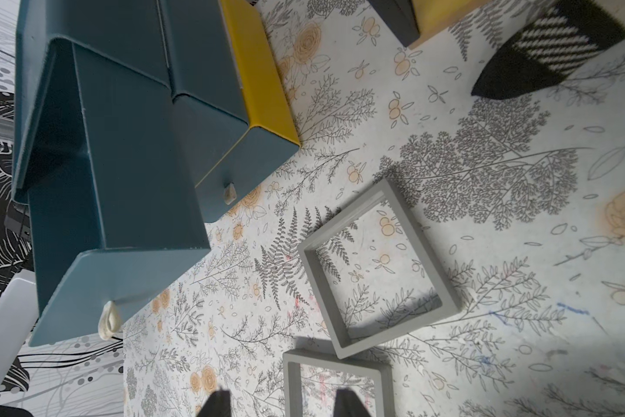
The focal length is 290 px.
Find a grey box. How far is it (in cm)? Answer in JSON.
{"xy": [383, 191], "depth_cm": 24.0}
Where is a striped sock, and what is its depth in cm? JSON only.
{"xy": [612, 5], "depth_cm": 15.1}
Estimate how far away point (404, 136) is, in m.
0.251
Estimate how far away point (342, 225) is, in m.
0.274
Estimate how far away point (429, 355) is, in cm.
22.9
